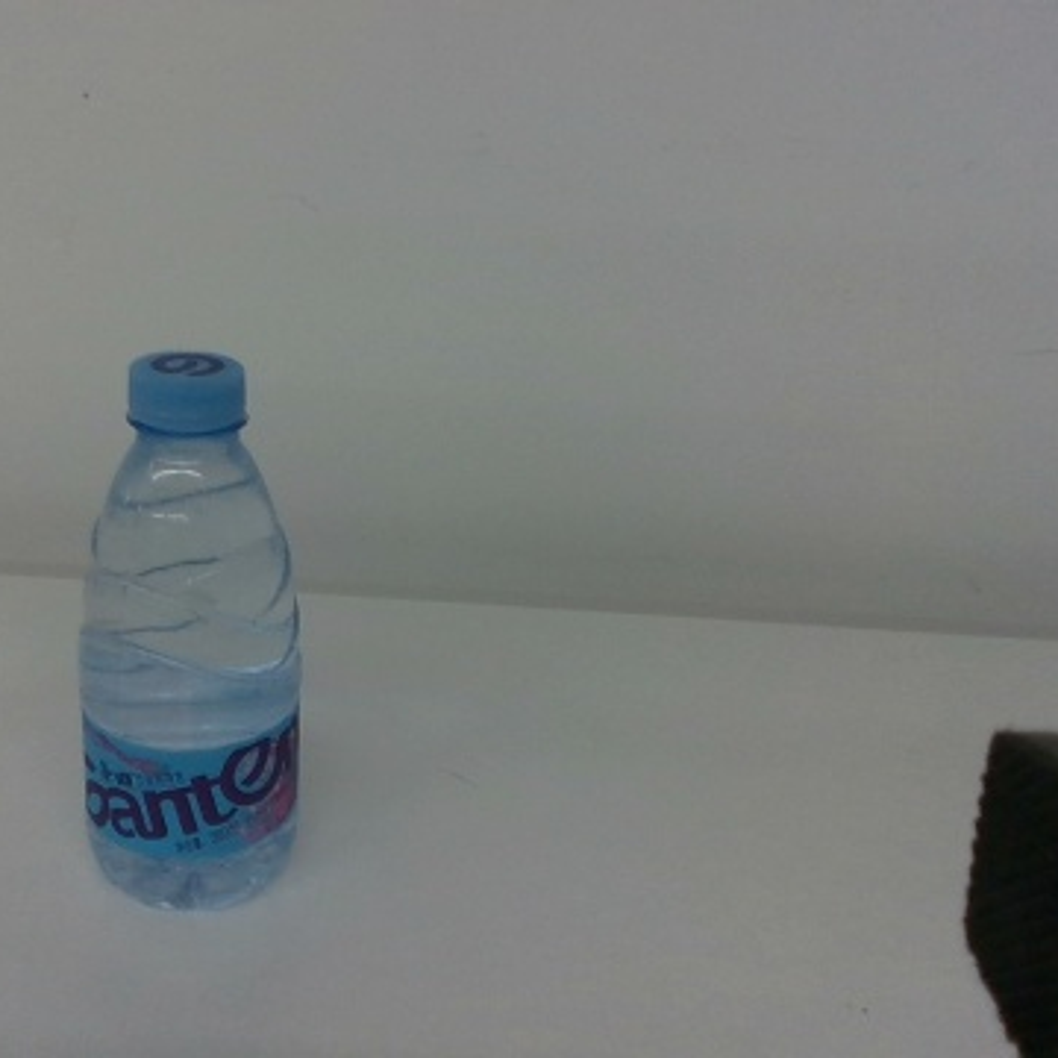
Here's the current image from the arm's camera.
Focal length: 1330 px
How wide must the gripper open to fit around the bottle seen at (189, 603)? (Unit: centimetres) Roughly is fine. Write numbers in words.
Six centimetres
Measure longest side of the bottle seen at (189, 603). (Unit: centimetres) Roughly is fine. Write numbers in words.
Sixteen centimetres
Depth reading at the bottle seen at (189, 603)? (Unit: centimetres) Roughly is fine. Write numbers in words.
Thirty-six centimetres
